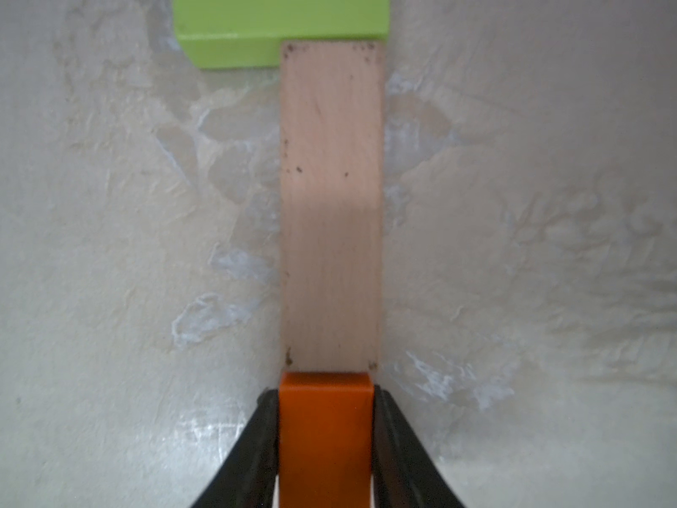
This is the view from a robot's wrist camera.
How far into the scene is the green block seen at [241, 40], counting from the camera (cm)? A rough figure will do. 8 cm.
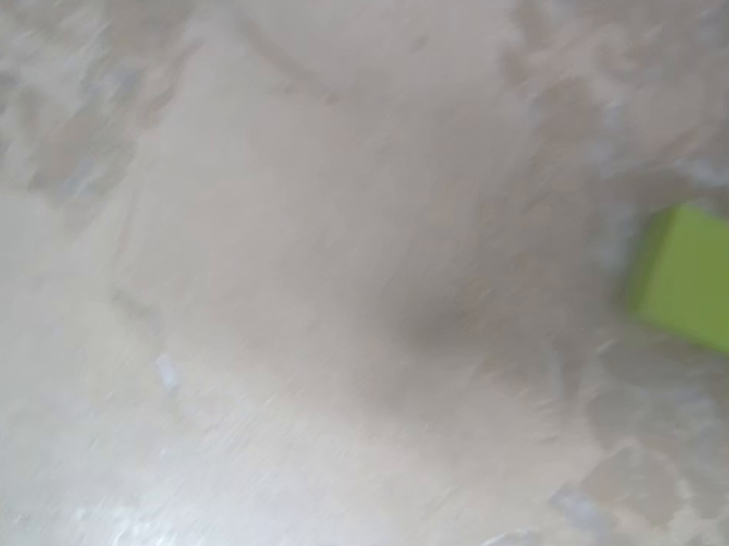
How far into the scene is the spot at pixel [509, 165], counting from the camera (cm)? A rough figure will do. 15 cm.
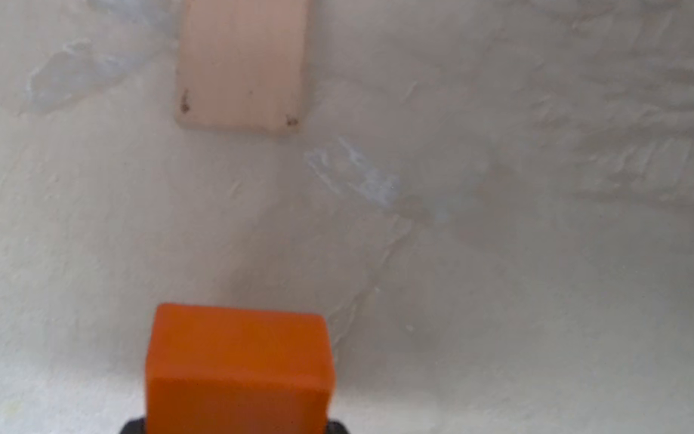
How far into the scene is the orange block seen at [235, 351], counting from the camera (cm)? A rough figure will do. 8 cm.
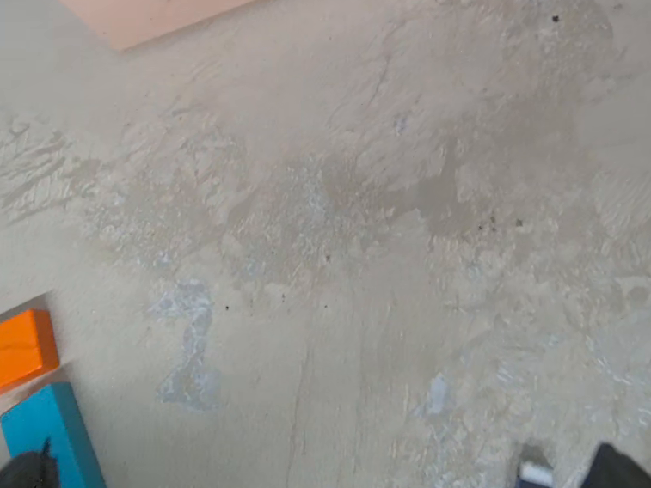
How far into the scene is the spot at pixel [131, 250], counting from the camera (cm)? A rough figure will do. 30 cm.
